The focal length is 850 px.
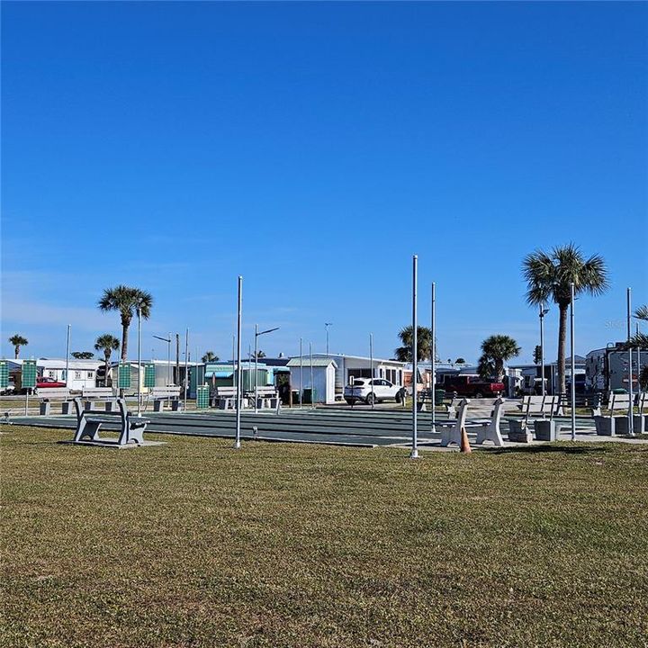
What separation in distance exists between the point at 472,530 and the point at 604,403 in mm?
23932

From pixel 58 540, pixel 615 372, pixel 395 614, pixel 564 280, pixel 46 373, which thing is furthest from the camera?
pixel 46 373

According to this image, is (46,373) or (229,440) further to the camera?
(46,373)

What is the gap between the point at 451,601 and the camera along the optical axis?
16.8 feet

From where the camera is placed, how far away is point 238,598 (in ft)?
16.9

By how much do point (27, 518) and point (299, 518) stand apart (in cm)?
249

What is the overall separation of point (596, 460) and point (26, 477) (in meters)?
8.18

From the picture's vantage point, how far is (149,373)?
4100 cm

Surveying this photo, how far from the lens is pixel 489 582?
5.53 metres

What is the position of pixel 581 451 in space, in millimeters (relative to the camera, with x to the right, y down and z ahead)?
(4378, 2162, 14445)

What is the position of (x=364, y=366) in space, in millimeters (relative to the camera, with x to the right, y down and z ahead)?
(2837, 2962, 58938)

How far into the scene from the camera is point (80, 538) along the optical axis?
688 cm

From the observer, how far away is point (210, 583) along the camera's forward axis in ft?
18.0

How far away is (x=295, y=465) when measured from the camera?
12.1 meters

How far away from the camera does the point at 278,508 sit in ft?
27.4

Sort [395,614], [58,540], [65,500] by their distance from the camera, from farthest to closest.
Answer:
[65,500] > [58,540] > [395,614]

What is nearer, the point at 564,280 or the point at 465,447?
the point at 465,447

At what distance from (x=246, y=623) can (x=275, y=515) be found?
3245 millimetres

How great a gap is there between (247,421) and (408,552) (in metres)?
18.9

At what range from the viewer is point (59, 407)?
37406 mm

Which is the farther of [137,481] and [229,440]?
[229,440]

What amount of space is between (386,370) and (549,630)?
184 ft

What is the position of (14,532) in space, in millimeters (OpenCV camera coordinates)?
(-2598, 1751, 7148)
